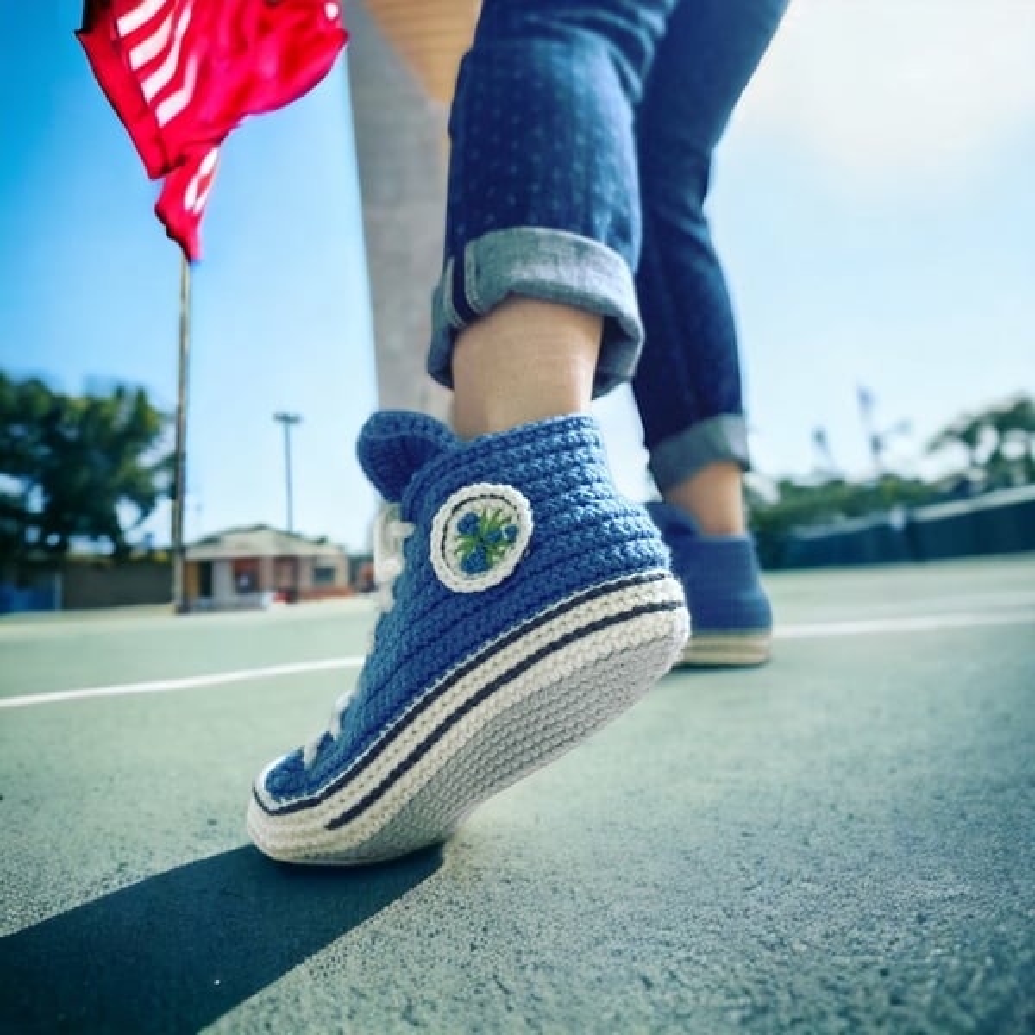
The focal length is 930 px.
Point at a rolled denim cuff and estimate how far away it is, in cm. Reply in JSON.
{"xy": [544, 282], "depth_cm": 50.0}
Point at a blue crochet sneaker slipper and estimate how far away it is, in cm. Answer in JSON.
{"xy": [476, 637], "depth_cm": 45.0}
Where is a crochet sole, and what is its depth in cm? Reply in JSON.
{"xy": [487, 732], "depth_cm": 44.7}
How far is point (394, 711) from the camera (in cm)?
46.4
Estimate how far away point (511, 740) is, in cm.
45.2
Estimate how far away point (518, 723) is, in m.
0.45
